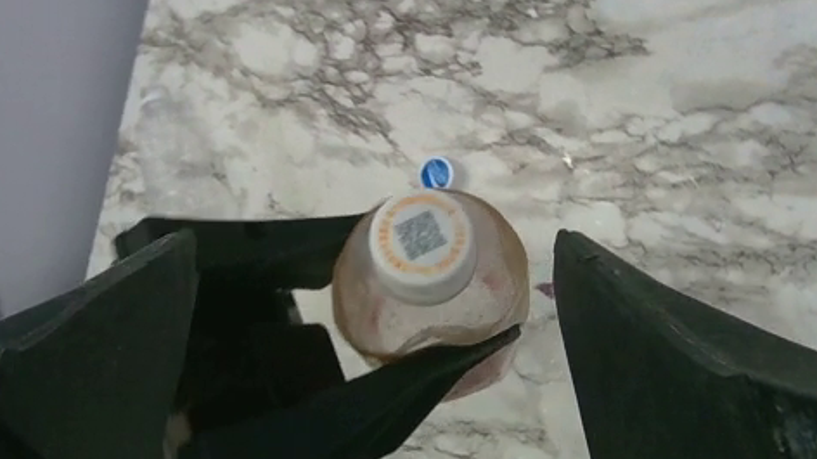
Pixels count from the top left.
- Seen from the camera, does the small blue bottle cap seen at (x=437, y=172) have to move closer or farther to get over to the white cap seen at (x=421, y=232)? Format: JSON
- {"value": "closer"}
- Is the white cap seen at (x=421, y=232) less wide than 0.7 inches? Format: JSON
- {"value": false}
